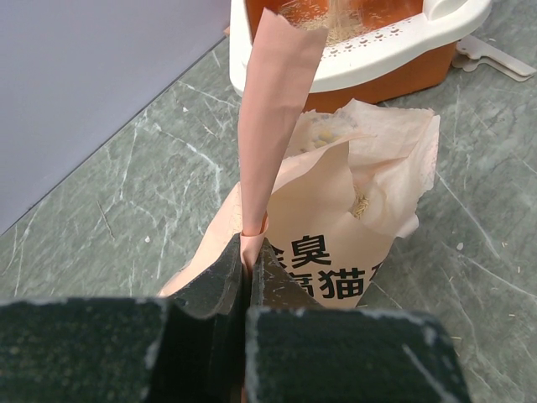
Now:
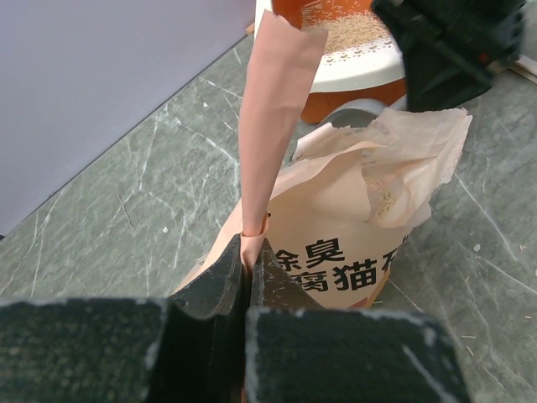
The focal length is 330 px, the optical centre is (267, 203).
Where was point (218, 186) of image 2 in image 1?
[200, 193]
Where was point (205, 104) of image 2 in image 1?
[184, 109]
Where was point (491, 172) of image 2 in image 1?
[471, 169]
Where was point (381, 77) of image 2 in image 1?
[357, 77]
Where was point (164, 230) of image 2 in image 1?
[147, 240]
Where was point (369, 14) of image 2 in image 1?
[345, 13]
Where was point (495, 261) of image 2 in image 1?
[478, 259]
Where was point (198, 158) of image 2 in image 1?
[179, 164]
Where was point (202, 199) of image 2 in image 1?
[184, 206]
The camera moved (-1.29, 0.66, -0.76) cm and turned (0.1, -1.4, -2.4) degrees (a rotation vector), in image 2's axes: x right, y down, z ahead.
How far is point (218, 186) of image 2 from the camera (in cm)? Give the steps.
Same point in image 1: (200, 193)
Lens distortion: small
With the camera's turn undone = (200, 193) rotated by (-0.1, 1.4, 2.4) degrees = (209, 191)
Parallax in x = 209 - 218 = -9 px, too small to triangulate
Estimated depth ~ 49.3 cm
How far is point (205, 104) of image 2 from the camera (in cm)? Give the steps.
Same point in image 1: (184, 109)
Lens distortion: small
With the camera's turn undone = (184, 109) rotated by (-0.1, 1.4, 2.4) degrees = (197, 107)
Parallax in x = 197 - 205 = -8 px, too small to triangulate
Estimated depth ~ 60.7 cm
